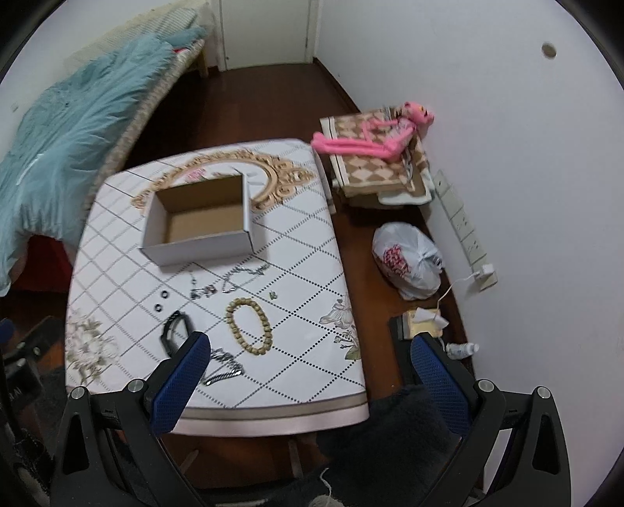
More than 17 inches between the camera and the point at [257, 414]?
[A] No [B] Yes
[A] No

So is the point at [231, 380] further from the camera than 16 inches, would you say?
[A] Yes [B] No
[B] No

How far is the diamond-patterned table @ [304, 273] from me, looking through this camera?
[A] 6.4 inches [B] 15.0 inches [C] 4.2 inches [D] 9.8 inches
[B] 15.0 inches

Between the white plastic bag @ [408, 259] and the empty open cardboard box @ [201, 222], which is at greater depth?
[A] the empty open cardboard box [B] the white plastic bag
[B] the white plastic bag

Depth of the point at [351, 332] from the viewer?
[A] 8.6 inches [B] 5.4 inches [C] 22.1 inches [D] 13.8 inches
[D] 13.8 inches

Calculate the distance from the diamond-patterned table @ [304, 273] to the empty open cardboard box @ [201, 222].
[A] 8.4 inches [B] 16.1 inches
[A] 8.4 inches

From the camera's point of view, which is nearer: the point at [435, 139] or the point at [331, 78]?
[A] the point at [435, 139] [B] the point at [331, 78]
[A] the point at [435, 139]

